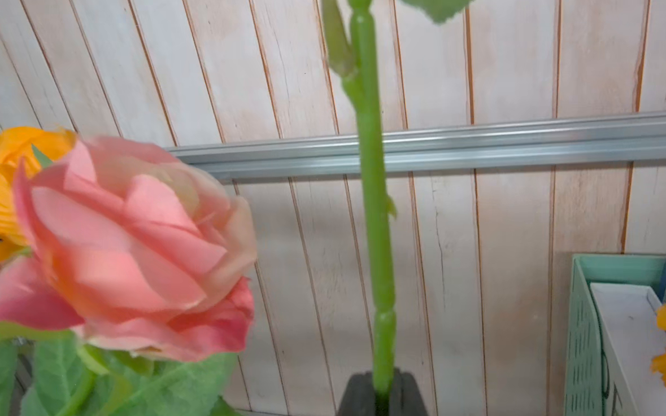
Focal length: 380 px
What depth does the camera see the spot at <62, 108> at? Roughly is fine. around 55 centimetres
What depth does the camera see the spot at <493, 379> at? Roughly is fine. around 47 centimetres
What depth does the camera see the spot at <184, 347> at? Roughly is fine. around 12 centimetres
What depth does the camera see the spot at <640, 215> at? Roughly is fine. around 33 centimetres
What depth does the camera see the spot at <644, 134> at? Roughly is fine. around 28 centimetres
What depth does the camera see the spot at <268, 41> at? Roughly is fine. around 41 centimetres
